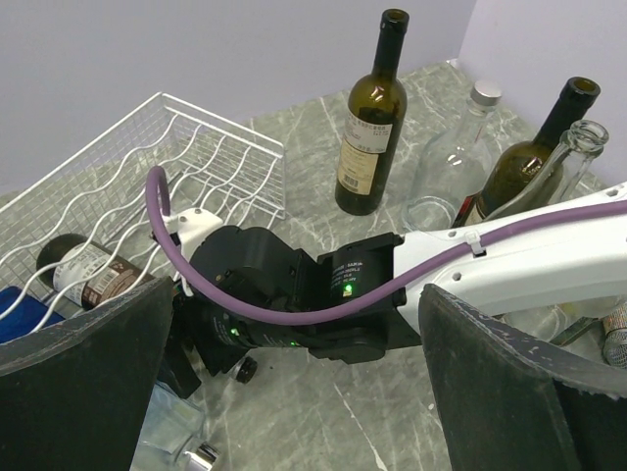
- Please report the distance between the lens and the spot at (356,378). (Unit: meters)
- about 0.504 meters
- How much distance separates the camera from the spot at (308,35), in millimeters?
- about 727 millimeters
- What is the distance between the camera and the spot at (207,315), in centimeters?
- about 37.7 centimeters
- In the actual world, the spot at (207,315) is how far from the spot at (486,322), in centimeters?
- about 30.9 centimeters
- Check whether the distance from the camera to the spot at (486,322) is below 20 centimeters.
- yep
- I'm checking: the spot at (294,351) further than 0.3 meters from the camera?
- yep
